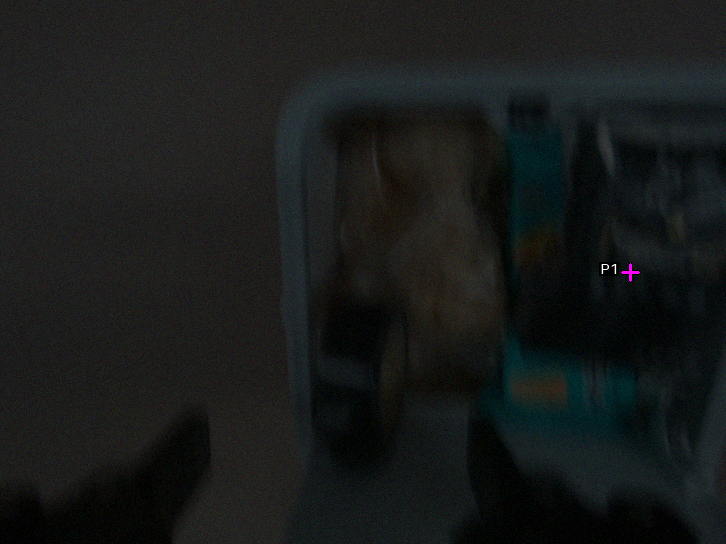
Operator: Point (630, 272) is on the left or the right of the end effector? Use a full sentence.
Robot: Measured against the claw, point (630, 272) lies right.
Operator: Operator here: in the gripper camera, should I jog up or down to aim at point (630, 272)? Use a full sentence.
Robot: As shown by the wrist cam, the gripper reaches point (630, 272) in aim by moving up.
